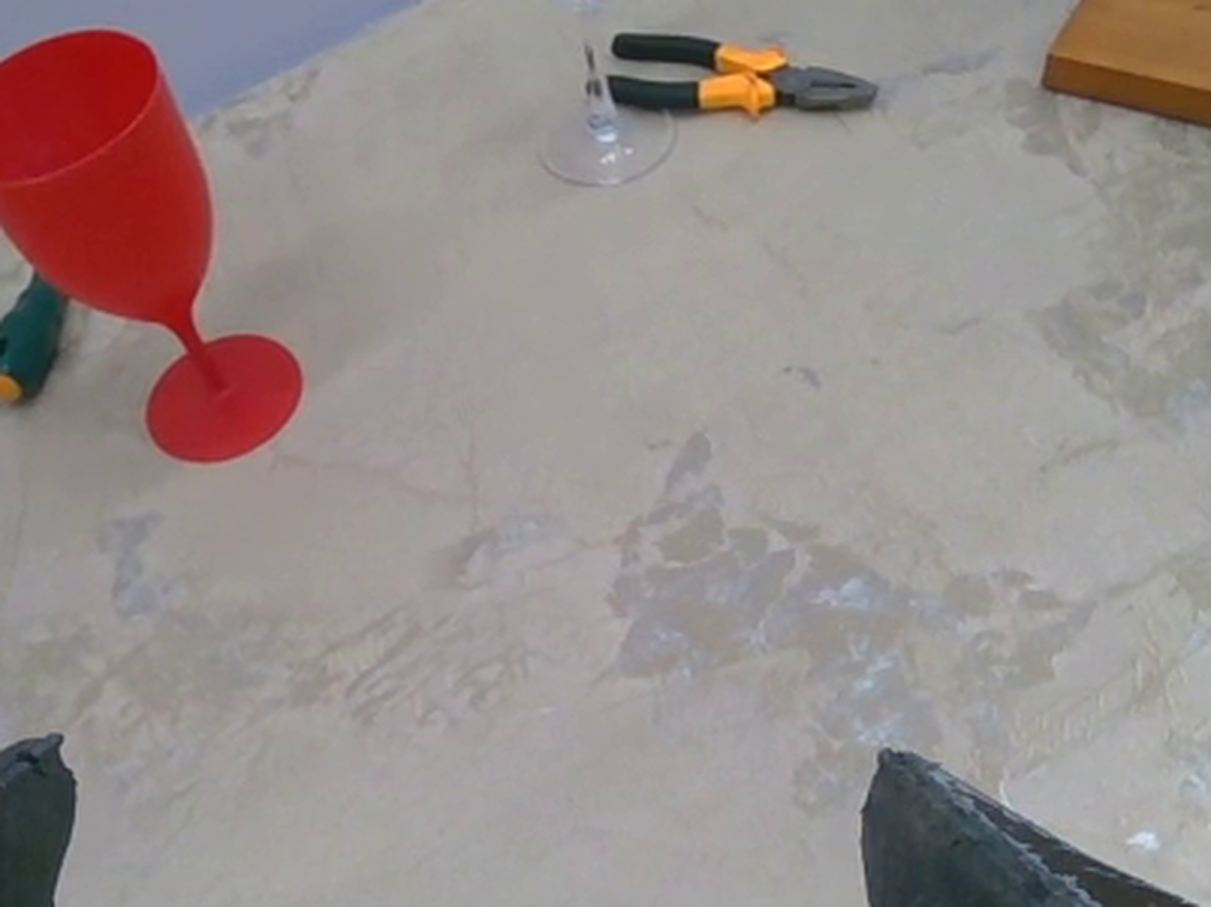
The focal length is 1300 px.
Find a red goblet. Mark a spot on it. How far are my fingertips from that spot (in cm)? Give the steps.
Where the fingertips would meet: pixel (468, 772), depth ≈ 14.8 cm
Red goblet: pixel (88, 215), depth ≈ 45.7 cm
Ahead = object depth - fingertip depth = 45.7 - 14.8 = 30.9 cm
Right of the fingertips ≈ -15.1 cm
Down from the fingertips ≈ -14.6 cm
Total distance = √(ahead² + right² + down²) = √(30.9² + (-15.1)² + (-14.6)²) = 37.4 cm
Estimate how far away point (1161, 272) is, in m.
0.550
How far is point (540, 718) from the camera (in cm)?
48.0
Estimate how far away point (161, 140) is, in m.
0.463
